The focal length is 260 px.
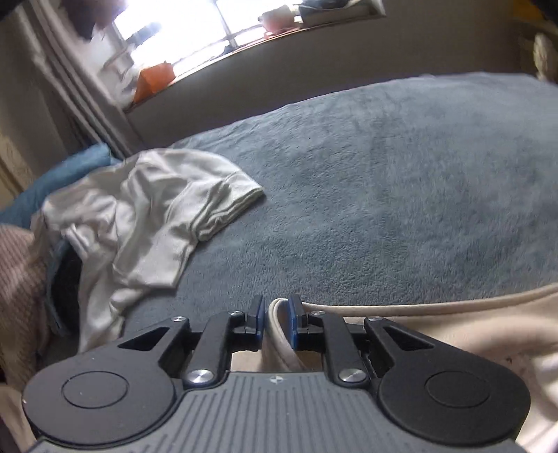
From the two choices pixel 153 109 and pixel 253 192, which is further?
pixel 153 109

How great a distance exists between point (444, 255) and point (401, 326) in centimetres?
12.3

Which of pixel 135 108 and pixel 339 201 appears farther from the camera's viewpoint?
pixel 135 108

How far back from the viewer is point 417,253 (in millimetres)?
182

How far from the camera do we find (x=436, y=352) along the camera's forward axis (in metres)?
0.06

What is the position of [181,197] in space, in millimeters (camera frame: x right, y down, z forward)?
(-134, -59, 340)

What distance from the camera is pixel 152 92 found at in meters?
1.10

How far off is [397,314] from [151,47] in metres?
2.22

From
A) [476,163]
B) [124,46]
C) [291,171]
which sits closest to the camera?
[476,163]

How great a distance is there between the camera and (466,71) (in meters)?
0.78

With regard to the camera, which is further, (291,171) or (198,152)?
(198,152)

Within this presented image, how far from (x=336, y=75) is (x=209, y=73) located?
0.58m

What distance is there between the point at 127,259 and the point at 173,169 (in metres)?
0.17

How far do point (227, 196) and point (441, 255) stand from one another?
25.3 cm

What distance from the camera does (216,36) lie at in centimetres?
137.1

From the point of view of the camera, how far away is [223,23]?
1297 millimetres

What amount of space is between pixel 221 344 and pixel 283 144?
360 millimetres

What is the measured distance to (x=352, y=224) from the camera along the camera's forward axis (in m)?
0.23

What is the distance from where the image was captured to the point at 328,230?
234mm

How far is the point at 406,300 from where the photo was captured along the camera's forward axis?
162mm

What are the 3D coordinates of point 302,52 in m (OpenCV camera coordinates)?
(0.107, -0.823, 0.917)

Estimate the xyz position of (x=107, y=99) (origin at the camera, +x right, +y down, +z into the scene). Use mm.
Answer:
(-914, -755, 1021)

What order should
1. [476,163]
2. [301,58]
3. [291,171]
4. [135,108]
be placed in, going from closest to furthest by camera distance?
[476,163]
[291,171]
[301,58]
[135,108]
